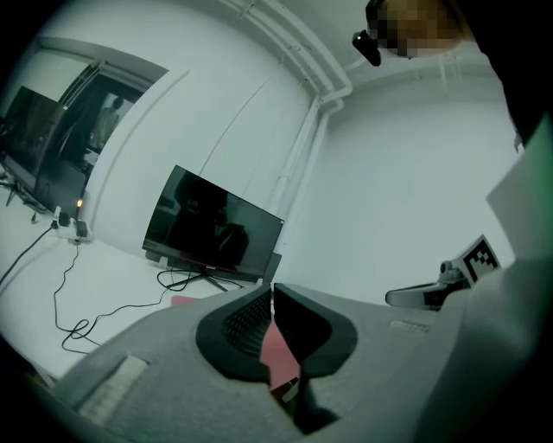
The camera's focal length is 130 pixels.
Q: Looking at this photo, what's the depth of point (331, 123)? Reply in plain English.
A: Point (331, 123) sits about 1468 mm away.
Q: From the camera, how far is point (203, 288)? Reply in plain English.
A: 526 mm, roughly.
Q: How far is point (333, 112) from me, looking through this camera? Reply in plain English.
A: Roughly 1226 mm.
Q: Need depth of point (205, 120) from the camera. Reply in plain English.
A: About 632 mm from the camera.
